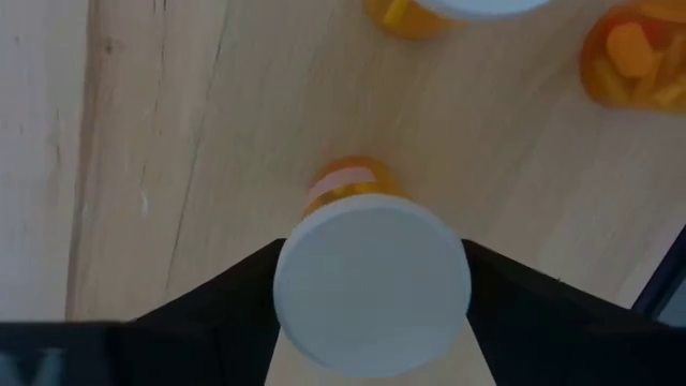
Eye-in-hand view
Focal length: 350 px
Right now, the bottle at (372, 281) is three centimetres from the gripper tips.
